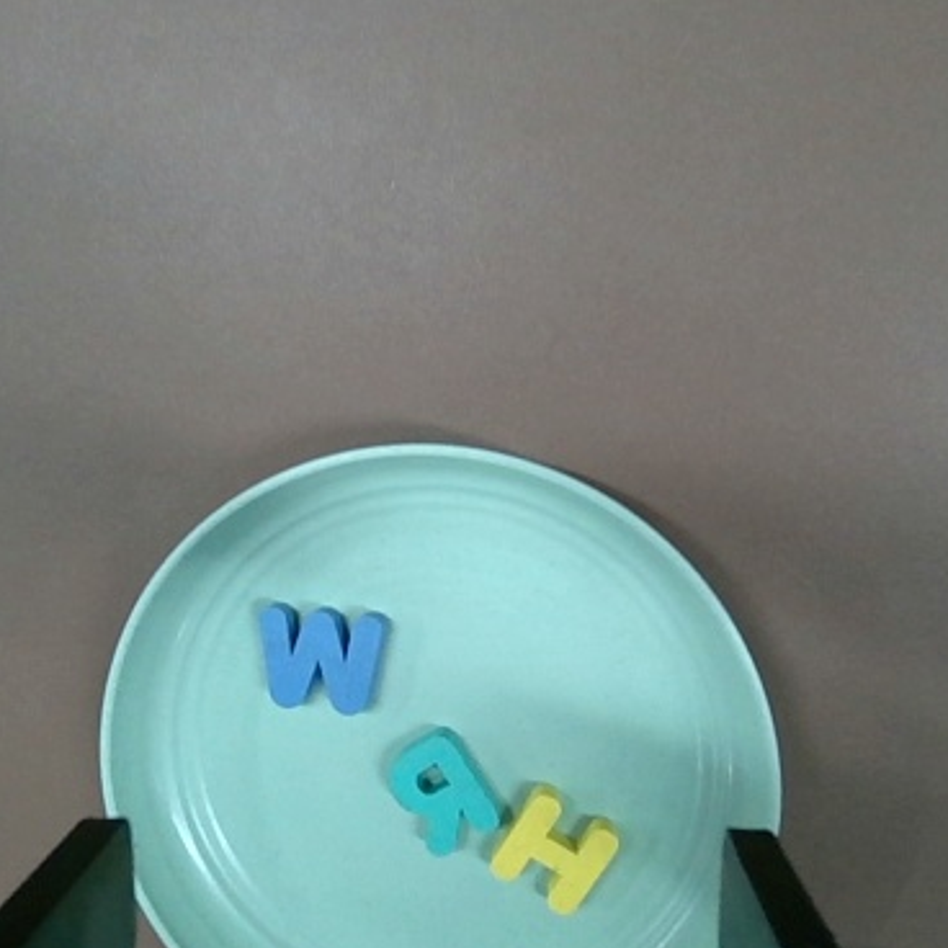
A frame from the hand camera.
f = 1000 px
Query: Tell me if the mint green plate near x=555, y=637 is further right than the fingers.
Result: yes
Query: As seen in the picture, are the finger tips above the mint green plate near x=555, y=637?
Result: No.
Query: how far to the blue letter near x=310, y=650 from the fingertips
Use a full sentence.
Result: From the end effector fingertips to the blue letter near x=310, y=650 it is 14.8 cm.
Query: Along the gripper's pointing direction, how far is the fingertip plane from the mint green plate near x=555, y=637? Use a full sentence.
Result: The approach depth from the fingertips to the mint green plate near x=555, y=637 is about 13.7 cm.
